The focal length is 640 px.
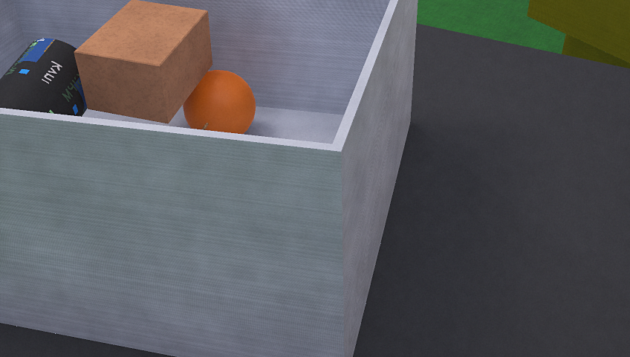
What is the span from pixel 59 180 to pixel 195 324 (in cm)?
11.4

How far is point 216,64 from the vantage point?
61.8 cm

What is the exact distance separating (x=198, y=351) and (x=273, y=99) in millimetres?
298

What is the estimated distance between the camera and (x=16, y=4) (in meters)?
0.633

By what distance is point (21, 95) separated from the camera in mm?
473

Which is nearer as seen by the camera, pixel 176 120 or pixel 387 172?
pixel 387 172

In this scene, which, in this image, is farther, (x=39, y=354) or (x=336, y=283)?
(x=39, y=354)

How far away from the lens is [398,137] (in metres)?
0.515

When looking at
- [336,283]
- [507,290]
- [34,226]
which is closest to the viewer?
[336,283]

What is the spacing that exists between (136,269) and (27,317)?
11.1 cm

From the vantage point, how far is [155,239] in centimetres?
34.0

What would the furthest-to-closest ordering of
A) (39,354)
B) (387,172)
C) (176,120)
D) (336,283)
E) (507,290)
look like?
1. (176,120)
2. (387,172)
3. (507,290)
4. (39,354)
5. (336,283)

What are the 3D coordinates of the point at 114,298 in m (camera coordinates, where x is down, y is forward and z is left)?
(0.071, 0.381, 0.119)

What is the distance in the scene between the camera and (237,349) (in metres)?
0.381

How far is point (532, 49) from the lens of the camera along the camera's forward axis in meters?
0.718

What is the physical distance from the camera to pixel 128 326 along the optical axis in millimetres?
394

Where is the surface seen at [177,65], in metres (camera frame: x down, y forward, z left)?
(-0.087, 0.499, 0.107)

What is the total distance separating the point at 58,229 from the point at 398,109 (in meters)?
0.258

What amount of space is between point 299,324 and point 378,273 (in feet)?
0.373

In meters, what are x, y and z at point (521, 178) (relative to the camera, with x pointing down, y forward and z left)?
(0.000, 0.533, -0.171)

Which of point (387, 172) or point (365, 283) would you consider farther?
point (387, 172)

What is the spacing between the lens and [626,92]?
0.636 meters

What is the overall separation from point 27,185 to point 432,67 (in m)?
0.467
